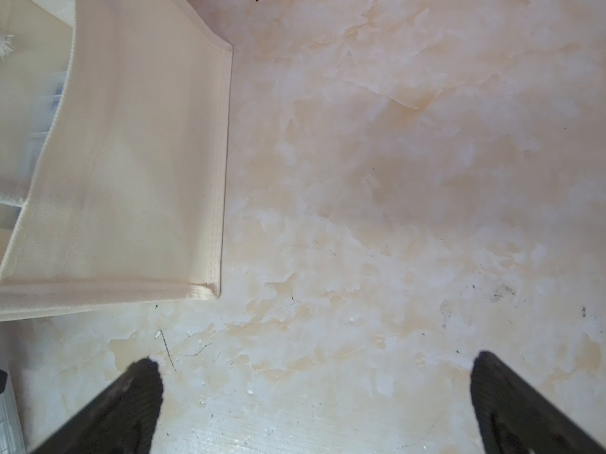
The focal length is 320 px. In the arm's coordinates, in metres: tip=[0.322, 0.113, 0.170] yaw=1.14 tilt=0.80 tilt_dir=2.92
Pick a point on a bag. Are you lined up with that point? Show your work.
Bag: pixel (138, 141)
Spot straight below the gripper: (362, 334)
Gap right in the picture ≈ -0.136 m
Gap up in the picture ≈ 0.116 m
Picture right, in the arm's axes = (cos(yaw), sin(yaw)) = (cos(1.14), sin(1.14)) = (0.418, 0.909)
Picture up, in the arm's axes = (-sin(yaw), cos(yaw)) = (-0.909, 0.418)
Move = gap right × picture right + gap up × picture up = -0.136 × (0.418, 0.909) + 0.116 × (-0.909, 0.418) = (-0.162, -0.075) m
Target = tip + move = (0.322, 0.113) + (-0.162, -0.075) = (0.160, 0.038) m
Length of the move = √((-0.162)² + (-0.075)²) = 0.179 m
Lined up (within 0.02 m)? 0.179 ≥ 0.02, so no
